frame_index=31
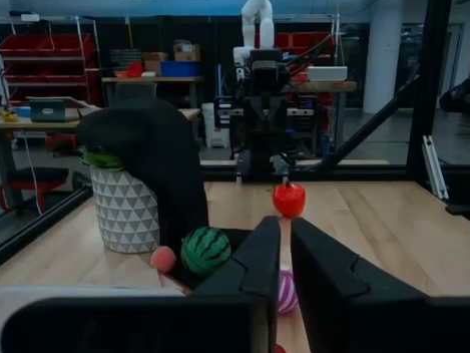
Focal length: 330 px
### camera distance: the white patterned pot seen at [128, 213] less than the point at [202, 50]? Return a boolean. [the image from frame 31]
true

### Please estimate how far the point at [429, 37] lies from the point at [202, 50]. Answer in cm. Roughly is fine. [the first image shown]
Looks like 438 centimeters.

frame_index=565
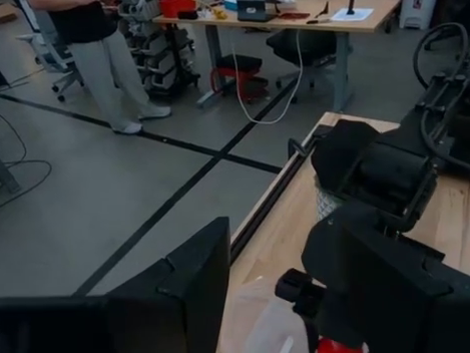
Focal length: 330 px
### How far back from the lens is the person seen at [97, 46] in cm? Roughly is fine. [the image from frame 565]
I'd say 245 centimeters.

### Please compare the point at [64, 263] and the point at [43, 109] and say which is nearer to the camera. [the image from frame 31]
The point at [64, 263], it seems.

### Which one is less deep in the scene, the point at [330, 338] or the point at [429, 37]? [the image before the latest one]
The point at [330, 338] is in front.

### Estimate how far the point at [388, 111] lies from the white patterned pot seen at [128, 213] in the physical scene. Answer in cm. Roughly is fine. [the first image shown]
Close to 62 centimeters.

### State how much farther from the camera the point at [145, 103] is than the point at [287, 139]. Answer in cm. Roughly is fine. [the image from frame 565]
Around 45 centimeters, I think.

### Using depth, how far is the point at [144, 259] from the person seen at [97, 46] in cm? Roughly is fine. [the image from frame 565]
That's roughly 163 centimeters.

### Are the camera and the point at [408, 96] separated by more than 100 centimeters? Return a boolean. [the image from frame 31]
false

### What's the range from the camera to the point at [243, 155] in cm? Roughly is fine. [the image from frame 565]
Estimated at 247 centimeters.

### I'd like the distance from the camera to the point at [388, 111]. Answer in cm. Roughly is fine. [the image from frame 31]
Roughly 74 centimeters.

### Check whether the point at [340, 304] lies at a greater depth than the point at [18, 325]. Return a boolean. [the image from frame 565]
true

